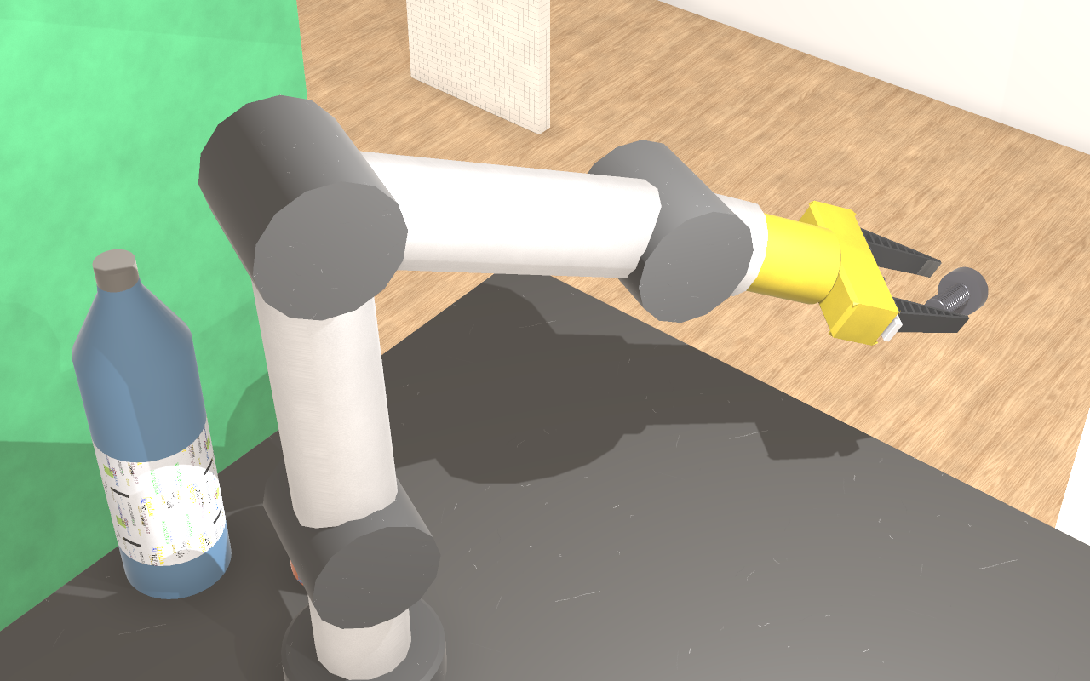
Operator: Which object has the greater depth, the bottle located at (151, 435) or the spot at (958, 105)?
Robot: the spot at (958, 105)
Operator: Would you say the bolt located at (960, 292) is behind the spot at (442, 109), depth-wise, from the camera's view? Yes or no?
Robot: no
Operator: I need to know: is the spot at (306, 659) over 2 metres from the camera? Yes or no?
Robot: no
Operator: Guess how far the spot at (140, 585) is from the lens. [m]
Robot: about 1.32 metres
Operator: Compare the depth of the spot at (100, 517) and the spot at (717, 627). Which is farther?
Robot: the spot at (100, 517)
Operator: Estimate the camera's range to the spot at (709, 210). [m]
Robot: about 1.15 metres
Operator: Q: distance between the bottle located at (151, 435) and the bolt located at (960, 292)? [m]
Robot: about 0.65 metres
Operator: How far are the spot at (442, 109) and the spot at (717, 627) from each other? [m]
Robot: about 2.16 metres
